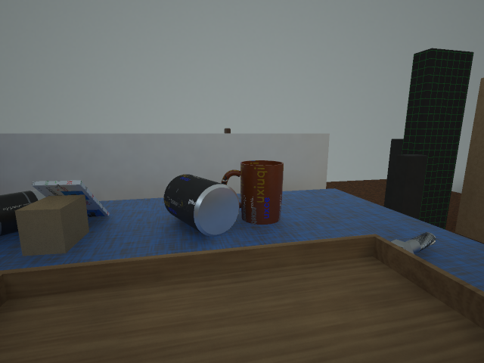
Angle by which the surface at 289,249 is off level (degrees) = 90°
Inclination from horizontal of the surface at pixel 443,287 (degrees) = 90°
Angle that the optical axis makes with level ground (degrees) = 11°
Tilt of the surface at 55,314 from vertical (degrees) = 90°
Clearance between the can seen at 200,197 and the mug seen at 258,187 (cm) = 0.6 cm
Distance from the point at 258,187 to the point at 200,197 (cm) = 9.9 cm
